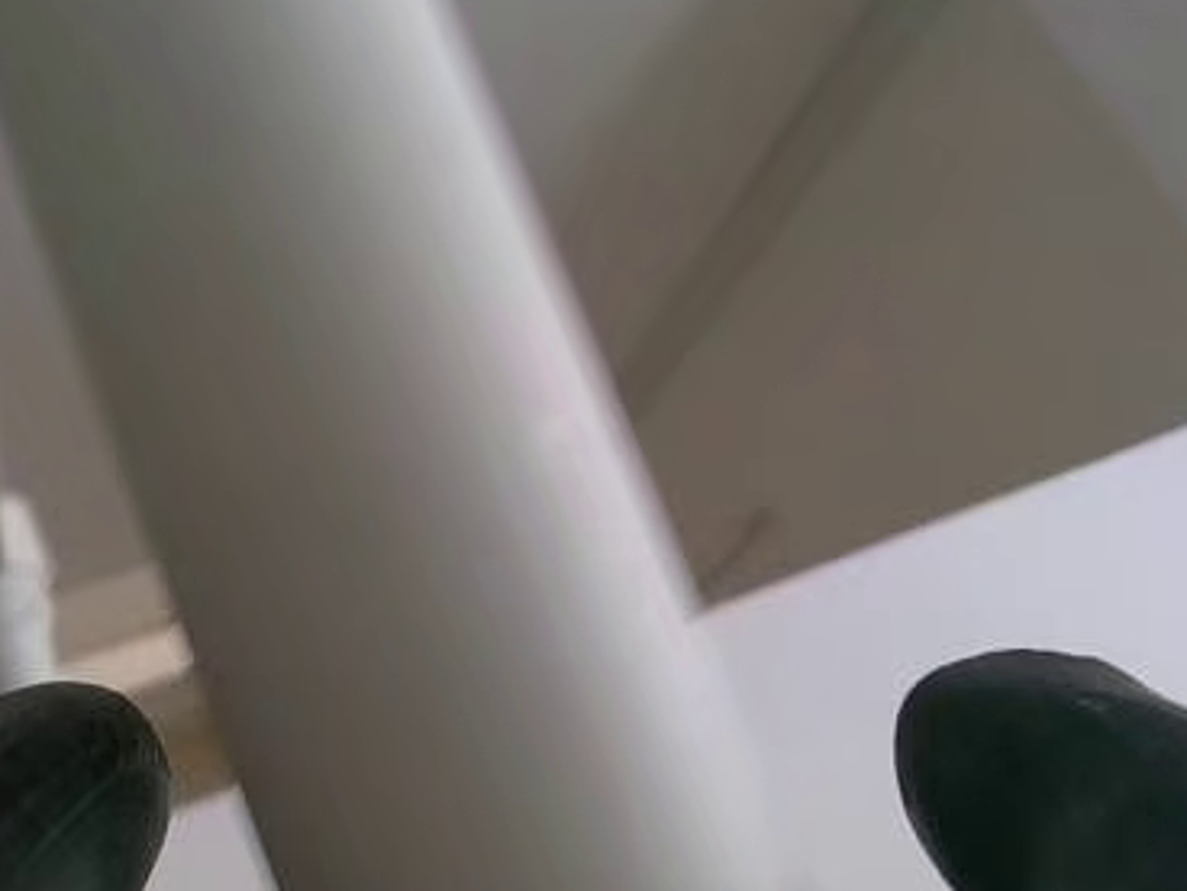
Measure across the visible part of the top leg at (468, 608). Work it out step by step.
Actual size ≈ 3.0 cm
Opposite edges: (216, 711), (661, 530)
Size in pixels = √((661 - 216)² + (711 - 530)²) = 480 px
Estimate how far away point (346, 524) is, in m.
0.075
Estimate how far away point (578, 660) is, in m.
0.074
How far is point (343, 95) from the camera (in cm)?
8.0
